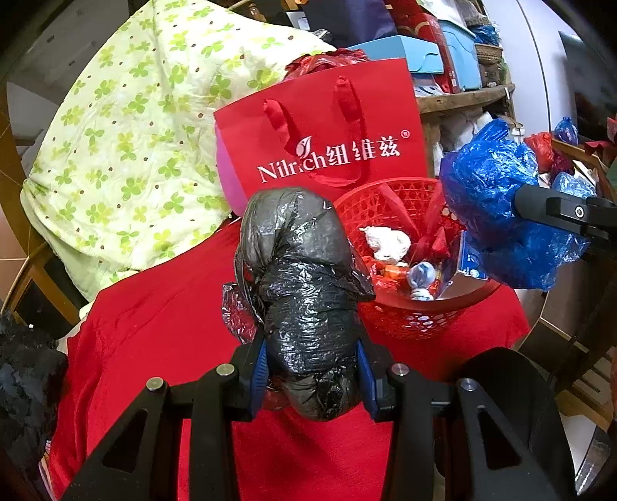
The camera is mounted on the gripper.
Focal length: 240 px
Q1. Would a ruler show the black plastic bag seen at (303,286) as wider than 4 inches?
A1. No

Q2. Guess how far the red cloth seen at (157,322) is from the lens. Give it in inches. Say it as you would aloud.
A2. Twenty inches

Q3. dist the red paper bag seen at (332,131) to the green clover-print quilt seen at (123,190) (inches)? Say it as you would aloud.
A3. Thirty-eight inches

